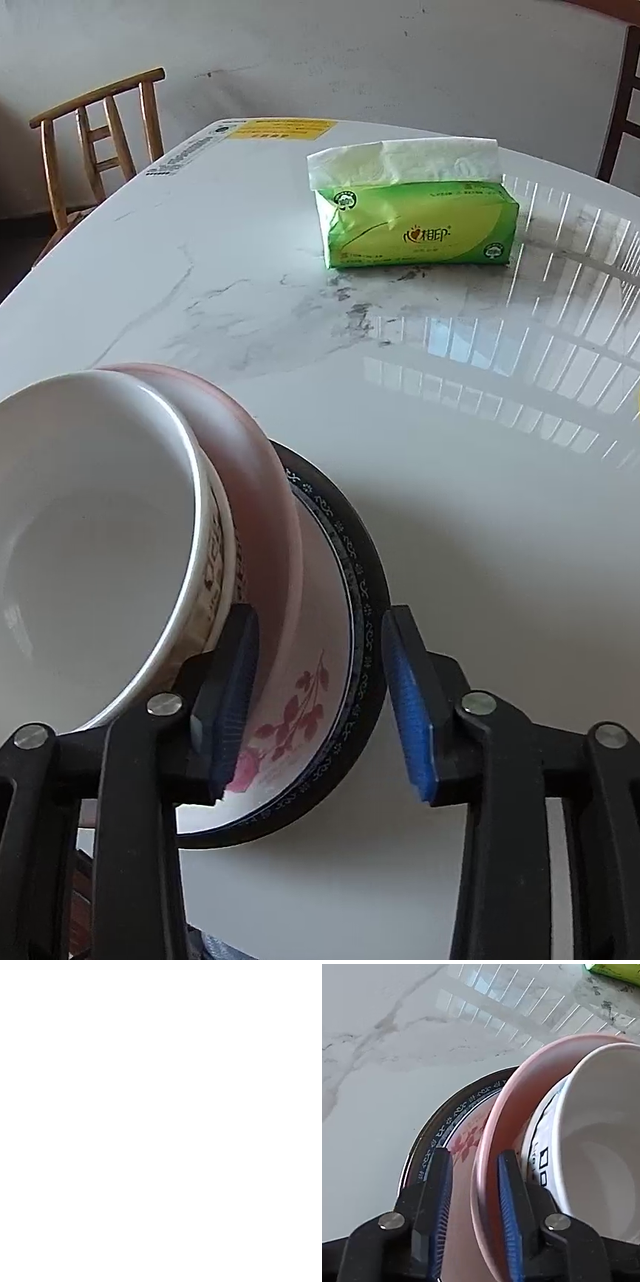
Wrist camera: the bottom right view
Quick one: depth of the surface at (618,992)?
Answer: It's about 32.6 cm away.
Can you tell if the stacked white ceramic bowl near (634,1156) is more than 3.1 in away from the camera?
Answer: Yes
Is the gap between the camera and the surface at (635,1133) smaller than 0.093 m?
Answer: No
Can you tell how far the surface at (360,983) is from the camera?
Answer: 23.5 cm.
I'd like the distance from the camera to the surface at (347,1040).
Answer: Depth: 21.9 cm.
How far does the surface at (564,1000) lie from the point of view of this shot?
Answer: The surface at (564,1000) sits about 29.4 cm away.
